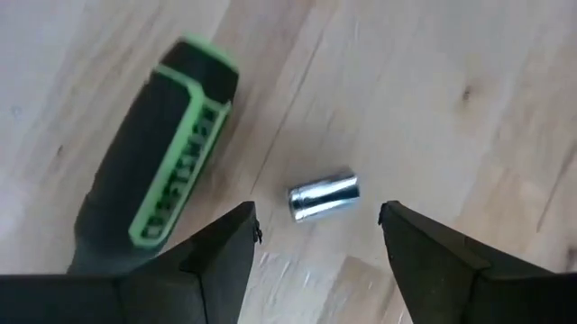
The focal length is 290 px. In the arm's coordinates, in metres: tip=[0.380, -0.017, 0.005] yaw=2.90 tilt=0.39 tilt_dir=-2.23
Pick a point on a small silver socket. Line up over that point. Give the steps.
Small silver socket: pixel (322, 198)
Going straight down, the gripper lands at: (314, 207)
Gap right in the image ≈ 0.003 m
Gap up in the image ≈ 0.004 m
Image right, in the arm's axes = (cos(yaw), sin(yaw)) = (cos(2.90), sin(2.90)) = (-0.971, 0.239)
Image up, in the arm's axes = (-sin(yaw), cos(yaw)) = (-0.239, -0.971)
Move = gap right × image right + gap up × image up = 0.003 × (-0.971, 0.239) + 0.004 × (-0.239, -0.971) = (-0.004, -0.003) m
Target = tip + move = (0.380, -0.017) + (-0.004, -0.003) = (0.376, -0.020) m
Distance to move = √((-0.004)² + (-0.003)²) = 0.005 m
Lined up to begin with (within 0.02 m)? 0.005 < 0.02, so yes
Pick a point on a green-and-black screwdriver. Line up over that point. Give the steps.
Green-and-black screwdriver: pixel (159, 194)
Going straight down, the gripper lands at: (314, 207)
Gap right in the image ≈ -0.055 m
Gap up in the image ≈ 0.008 m
Image right, in the arm's axes = (cos(yaw), sin(yaw)) = (cos(2.90), sin(2.90)) = (-0.971, 0.239)
Image up, in the arm's axes = (-sin(yaw), cos(yaw)) = (-0.239, -0.971)
Move = gap right × image right + gap up × image up = -0.055 × (-0.971, 0.239) + 0.008 × (-0.239, -0.971) = (0.051, -0.021) m
Target = tip + move = (0.380, -0.017) + (0.051, -0.021) = (0.431, -0.038) m
Distance to move = √(0.051² + (-0.021)²) = 0.055 m
Lined up to begin with (within 0.02 m)? 0.055 ≥ 0.02, so no
